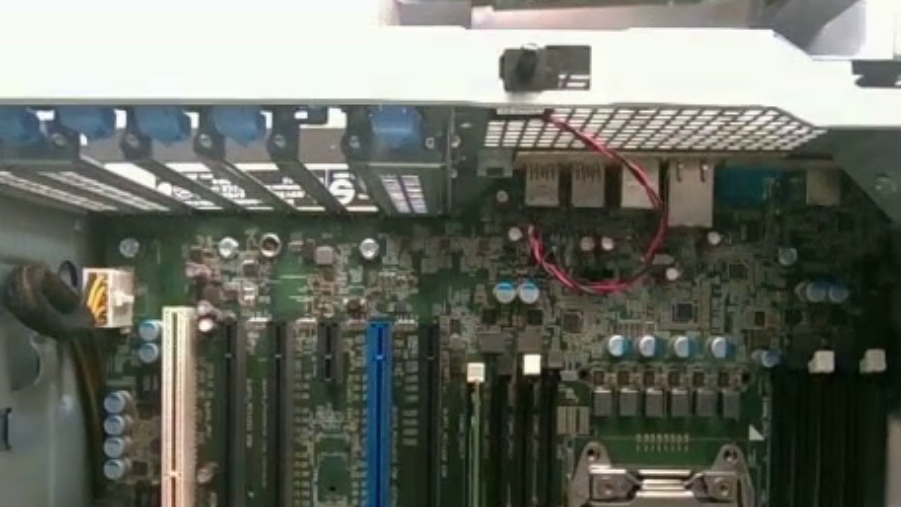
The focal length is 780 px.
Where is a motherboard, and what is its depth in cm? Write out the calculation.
Pixel: (375, 427)
Opposite edges: (109, 460), (856, 424)
Size in the image = sqrt((856 - 109)**2 + (460 - 424)**2) = 748 px
Actual size ~ 30.8 cm
Distance = focal length * actual size / size in the image = 780 * 30.8 / 748 = 32.1 cm
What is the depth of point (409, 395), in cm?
32.3
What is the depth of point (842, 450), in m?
0.32
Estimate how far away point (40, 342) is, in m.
0.28
